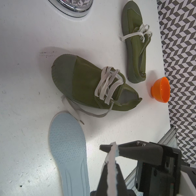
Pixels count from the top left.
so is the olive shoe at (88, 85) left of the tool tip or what Yes
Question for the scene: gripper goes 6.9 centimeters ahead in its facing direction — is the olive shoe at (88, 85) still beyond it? Yes
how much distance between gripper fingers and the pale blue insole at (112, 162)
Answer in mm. About 11 millimeters
